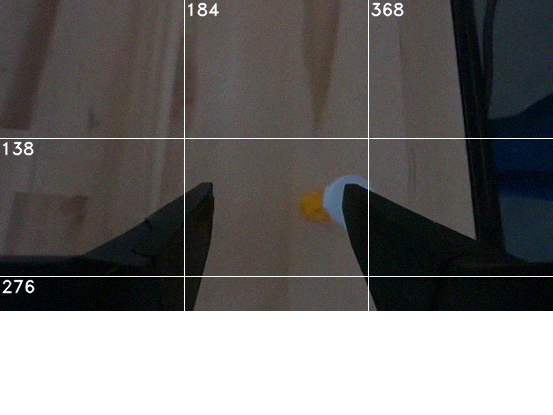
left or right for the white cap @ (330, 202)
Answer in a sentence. To bring the tool in line with the white cap @ (330, 202), nudge it right.
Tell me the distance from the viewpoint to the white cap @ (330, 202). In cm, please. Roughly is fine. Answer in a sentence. From where the picture was taken, the white cap @ (330, 202) is about 15cm away.
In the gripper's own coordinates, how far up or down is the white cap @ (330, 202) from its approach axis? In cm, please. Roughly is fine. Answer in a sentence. The TCP, moving up or down in the tool frame to center on the white cap @ (330, 202), needs to go 2cm down.
